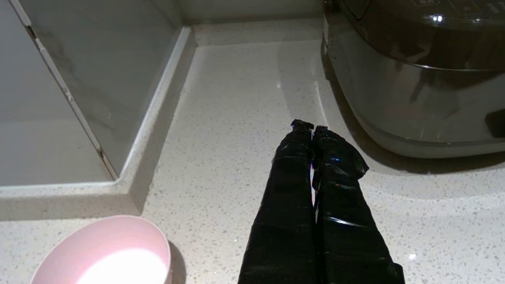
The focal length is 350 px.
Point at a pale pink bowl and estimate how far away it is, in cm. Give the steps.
Location: (122, 234)
Endpoints: (35, 273), (171, 278)
Size in the image = √((171 − 35)² + (278 − 273)²) = 136 px
Actual size ≈ 11.8 cm
Depth = focal length × actual size ÷ size in the image = 350 × 11.8 ÷ 136 = 30.4 cm
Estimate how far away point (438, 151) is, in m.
0.374
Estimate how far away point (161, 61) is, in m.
0.498
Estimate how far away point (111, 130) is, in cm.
33.5
